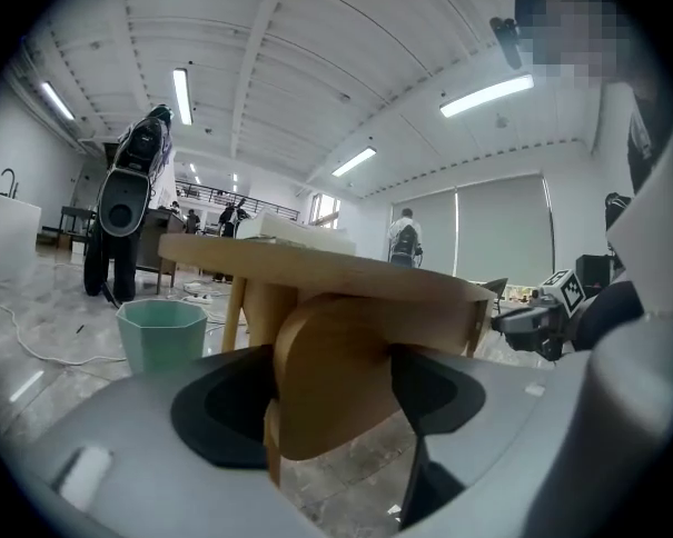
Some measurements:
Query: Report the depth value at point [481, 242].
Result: 257.3 centimetres
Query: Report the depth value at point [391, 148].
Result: 270.9 centimetres
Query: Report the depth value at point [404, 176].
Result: 354.4 centimetres
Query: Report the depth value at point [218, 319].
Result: 102.1 centimetres
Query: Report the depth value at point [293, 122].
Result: 231.6 centimetres
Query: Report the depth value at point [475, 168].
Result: 244.9 centimetres
